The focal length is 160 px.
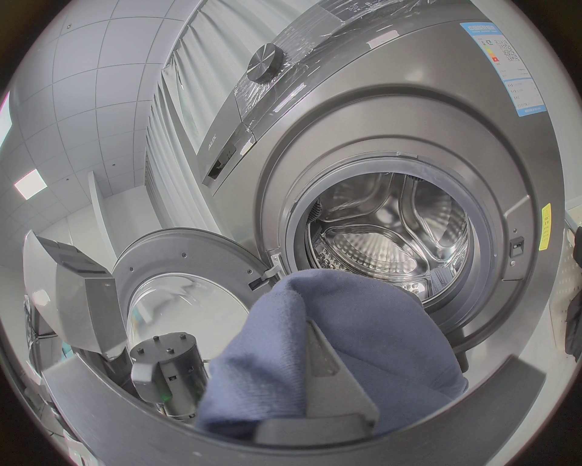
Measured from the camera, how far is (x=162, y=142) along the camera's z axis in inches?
58.46

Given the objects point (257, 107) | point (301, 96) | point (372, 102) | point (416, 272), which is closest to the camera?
point (372, 102)

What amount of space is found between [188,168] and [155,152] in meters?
1.27

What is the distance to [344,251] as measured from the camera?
0.56m

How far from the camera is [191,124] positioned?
1.11 m

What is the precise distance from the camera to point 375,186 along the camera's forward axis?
1.332 feet

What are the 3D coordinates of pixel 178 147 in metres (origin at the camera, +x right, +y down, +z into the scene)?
(-1.170, -0.879, 1.290)

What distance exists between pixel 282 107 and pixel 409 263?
53.8 centimetres

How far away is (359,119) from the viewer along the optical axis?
0.14 m

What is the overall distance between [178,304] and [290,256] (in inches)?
9.55

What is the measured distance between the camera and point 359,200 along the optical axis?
0.45 metres

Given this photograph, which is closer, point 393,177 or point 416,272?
point 393,177

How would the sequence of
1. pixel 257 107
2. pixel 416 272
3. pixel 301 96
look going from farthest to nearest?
pixel 416 272, pixel 257 107, pixel 301 96

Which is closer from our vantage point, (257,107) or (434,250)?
(257,107)

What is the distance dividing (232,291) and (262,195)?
0.19 meters

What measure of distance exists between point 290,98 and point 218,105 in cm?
118.2

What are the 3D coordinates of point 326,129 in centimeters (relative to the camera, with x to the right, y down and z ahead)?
(4.1, -12.4, 16.8)

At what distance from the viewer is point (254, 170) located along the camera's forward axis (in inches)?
9.77

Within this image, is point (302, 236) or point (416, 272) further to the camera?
point (416, 272)

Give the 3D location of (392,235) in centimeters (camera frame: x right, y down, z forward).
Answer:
(30.6, 1.0, 43.0)

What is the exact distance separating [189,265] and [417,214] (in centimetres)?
55.9

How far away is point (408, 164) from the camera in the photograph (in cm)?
13.1

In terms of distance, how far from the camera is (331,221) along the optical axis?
0.55m
